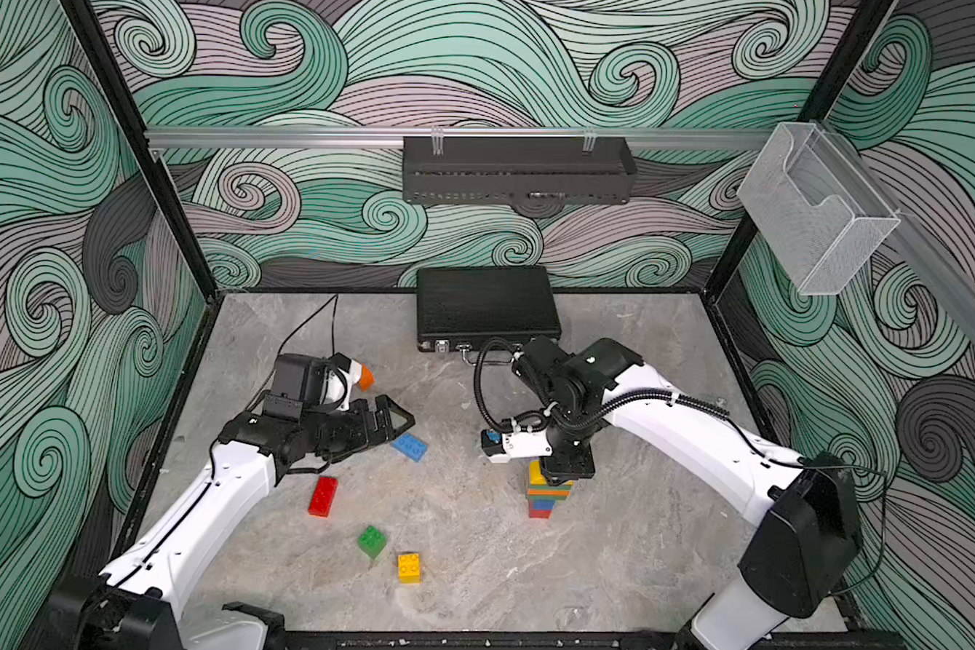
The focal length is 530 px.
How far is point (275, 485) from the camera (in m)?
0.585
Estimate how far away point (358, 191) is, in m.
1.087
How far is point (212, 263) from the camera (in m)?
1.217
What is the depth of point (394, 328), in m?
1.176
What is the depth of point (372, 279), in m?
1.257
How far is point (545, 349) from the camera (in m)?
0.677
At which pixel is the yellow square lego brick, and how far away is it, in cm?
(409, 565), 80.7 cm
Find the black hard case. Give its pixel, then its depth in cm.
(455, 308), 113.4 cm
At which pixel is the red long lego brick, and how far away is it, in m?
(326, 488), 0.909 m
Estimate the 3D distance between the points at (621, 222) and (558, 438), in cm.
64.4
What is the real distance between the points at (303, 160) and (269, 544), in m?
0.705
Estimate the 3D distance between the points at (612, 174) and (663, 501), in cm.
58.8
